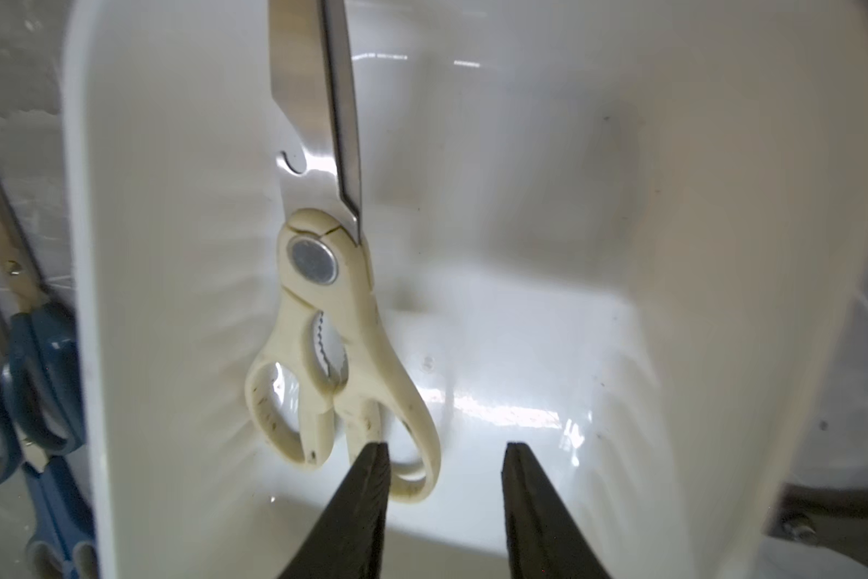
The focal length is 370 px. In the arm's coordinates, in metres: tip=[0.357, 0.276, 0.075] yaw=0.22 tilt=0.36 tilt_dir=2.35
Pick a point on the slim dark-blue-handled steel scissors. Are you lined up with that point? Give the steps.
Slim dark-blue-handled steel scissors: at (41, 371)
Going straight down, the gripper lands at: (465, 360)
Gap right in the picture ~ -0.217 m
Gap up in the picture ~ -0.021 m
Picture right, in the arm's axes = (cos(yaw), sin(yaw)) = (cos(0.22), sin(0.22)) = (0.976, 0.218)
Picture up, in the arm's axes = (-sin(yaw), cos(yaw)) = (-0.218, 0.976)
Move = gap right * picture right + gap up * picture up = -0.217 * (0.976, 0.218) + (-0.021) * (-0.218, 0.976) = (-0.207, -0.068) m
Target = tip + move = (0.357, 0.276) + (-0.207, -0.068) = (0.150, 0.208) m
Length of the move = sqrt((-0.207)**2 + (-0.068)**2) = 0.218 m
Lined up (within 0.02 m)? 0.218 >= 0.02, so no
